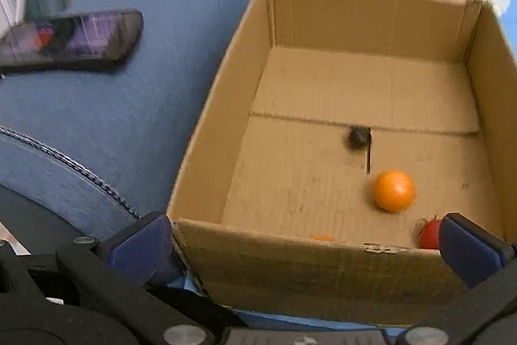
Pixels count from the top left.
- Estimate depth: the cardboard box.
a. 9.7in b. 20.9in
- b
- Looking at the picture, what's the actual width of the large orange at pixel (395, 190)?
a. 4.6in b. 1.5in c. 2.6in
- b
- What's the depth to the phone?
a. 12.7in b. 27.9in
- a
